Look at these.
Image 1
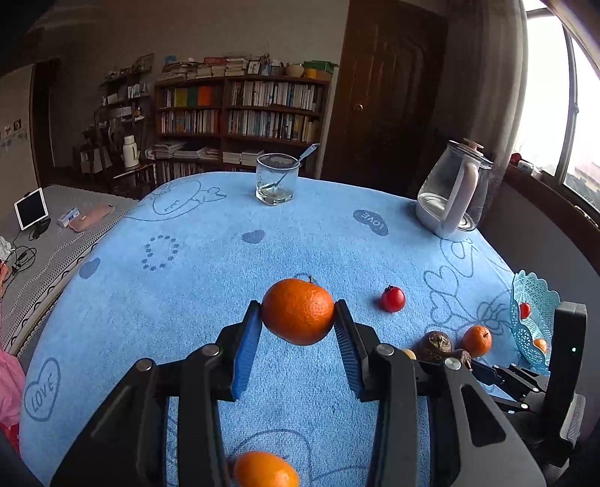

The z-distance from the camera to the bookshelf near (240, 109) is 160.9 cm.
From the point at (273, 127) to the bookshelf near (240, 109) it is 33.8 cm.
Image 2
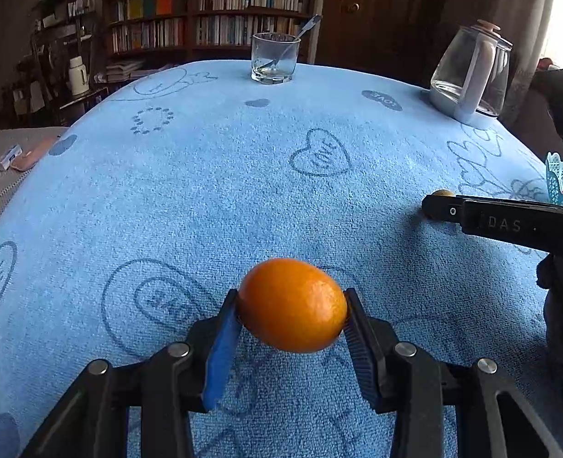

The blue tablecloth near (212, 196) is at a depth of 19.8 cm.
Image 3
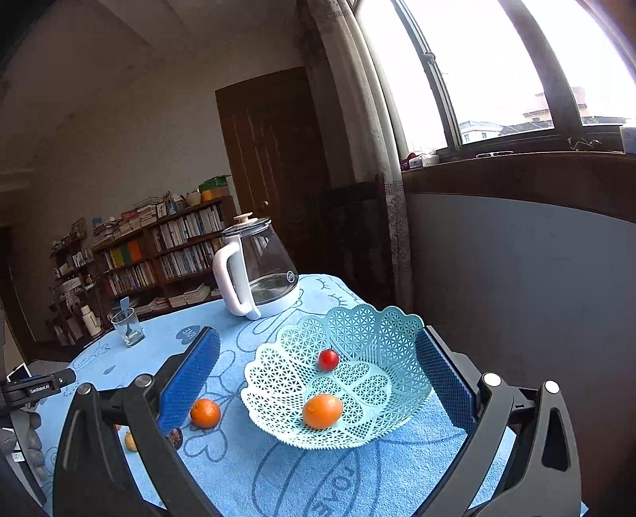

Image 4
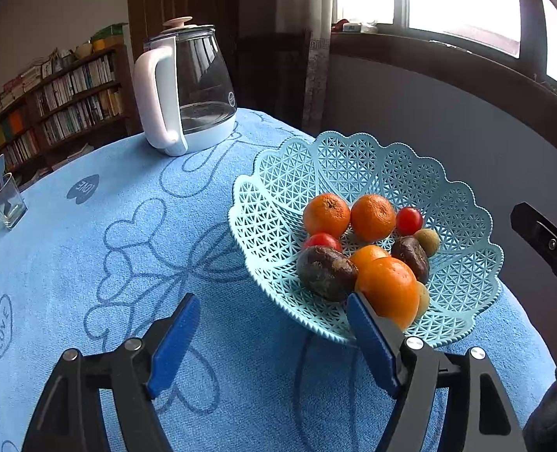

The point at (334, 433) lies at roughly 9.4 cm from the camera.
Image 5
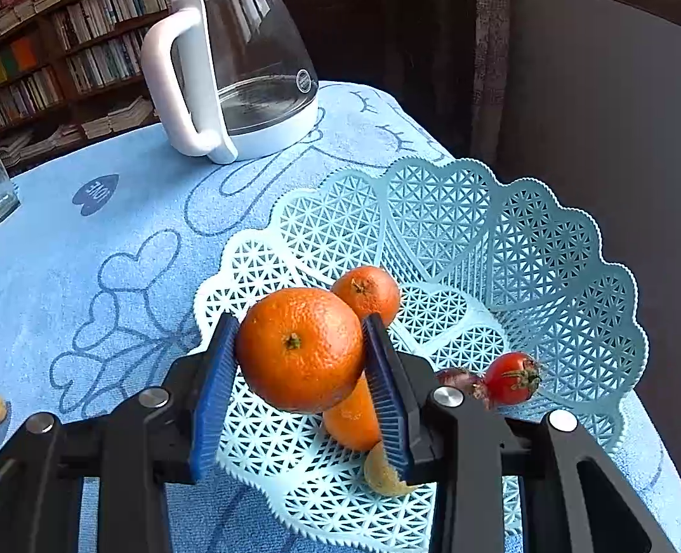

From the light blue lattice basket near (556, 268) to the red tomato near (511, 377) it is 7.3 cm.
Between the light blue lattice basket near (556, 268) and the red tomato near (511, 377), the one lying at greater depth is the light blue lattice basket.
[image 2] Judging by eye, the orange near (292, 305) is 9.5 cm from the camera.
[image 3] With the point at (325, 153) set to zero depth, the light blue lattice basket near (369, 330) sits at -139.2 cm.
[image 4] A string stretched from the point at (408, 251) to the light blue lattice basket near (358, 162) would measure 12.1 cm.
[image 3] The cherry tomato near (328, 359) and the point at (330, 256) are 184.0 cm apart.
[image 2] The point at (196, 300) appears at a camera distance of 14.1 cm.
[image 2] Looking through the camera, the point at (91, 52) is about 148.5 cm away.
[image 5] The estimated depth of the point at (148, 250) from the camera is 28.5 cm.
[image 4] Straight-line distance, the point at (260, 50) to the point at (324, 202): 123.8 cm.
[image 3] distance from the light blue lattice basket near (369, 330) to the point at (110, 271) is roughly 262.2 cm
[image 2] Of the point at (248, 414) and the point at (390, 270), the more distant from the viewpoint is the point at (390, 270).
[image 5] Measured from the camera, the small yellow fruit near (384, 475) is 13.6 cm away.
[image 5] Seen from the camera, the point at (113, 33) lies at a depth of 131.3 cm.
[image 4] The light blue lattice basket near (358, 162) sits 23.6 cm from the camera.
